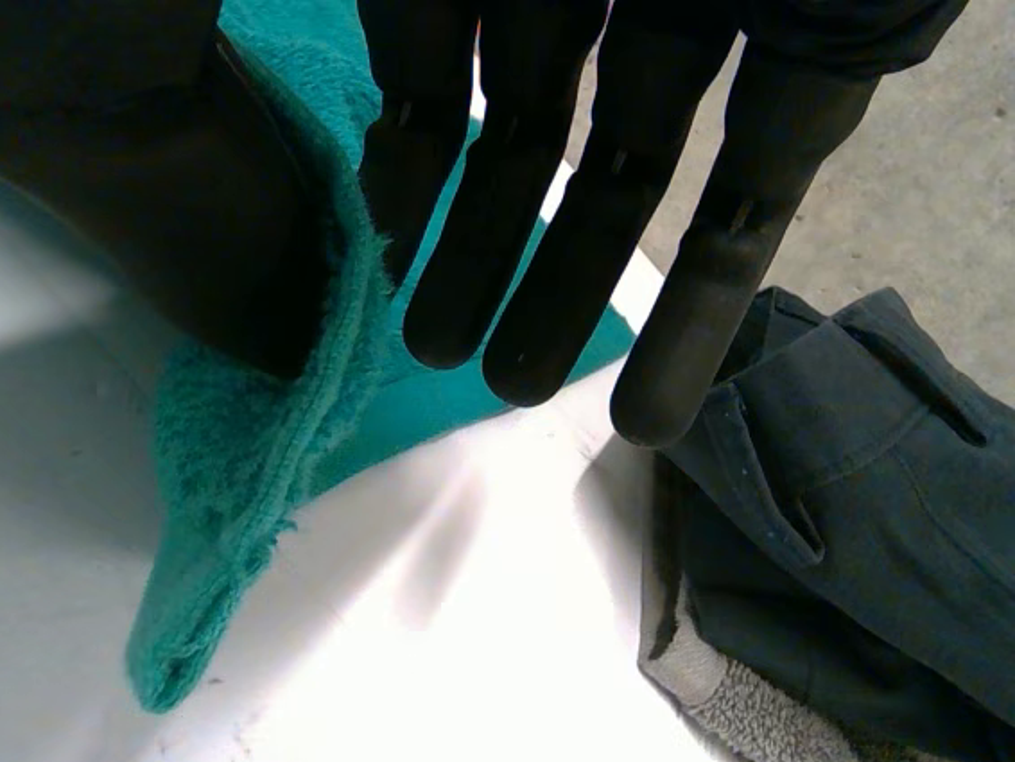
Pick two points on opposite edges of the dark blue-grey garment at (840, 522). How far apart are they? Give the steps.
Real size ≈ 12.7 cm
Edges: (840, 312), (840, 719)
Size in the image = 719 − 312 = 407 px
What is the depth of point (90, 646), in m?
0.12
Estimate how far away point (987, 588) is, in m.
0.18
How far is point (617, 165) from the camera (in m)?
0.12
